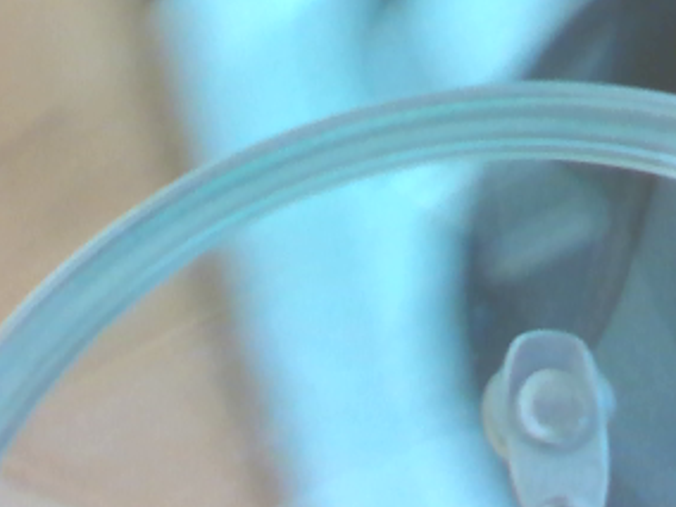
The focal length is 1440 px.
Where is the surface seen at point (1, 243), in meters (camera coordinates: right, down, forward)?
(-0.080, -0.002, 0.342)

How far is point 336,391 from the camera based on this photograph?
13.30 inches

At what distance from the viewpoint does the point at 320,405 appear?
0.338 meters

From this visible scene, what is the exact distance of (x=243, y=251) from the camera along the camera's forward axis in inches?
13.45

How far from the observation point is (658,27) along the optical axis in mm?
339

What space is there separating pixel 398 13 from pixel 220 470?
0.116 metres

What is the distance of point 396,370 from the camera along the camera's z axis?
336mm

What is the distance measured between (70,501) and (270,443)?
4.7cm

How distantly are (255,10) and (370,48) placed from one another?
29mm

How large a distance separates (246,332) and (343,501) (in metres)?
0.044

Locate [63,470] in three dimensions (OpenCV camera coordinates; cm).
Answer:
(-6.3, 4.9, 33.5)

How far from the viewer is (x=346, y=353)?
0.338m

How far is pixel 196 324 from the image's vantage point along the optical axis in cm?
34.0

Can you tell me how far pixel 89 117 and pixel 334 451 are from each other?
0.098 meters

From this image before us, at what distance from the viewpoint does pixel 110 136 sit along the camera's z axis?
0.345m

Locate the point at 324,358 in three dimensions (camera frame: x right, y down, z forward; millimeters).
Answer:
(-3, 24, 339)

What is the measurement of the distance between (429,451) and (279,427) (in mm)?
35

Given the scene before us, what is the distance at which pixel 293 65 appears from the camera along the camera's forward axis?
13.62 inches
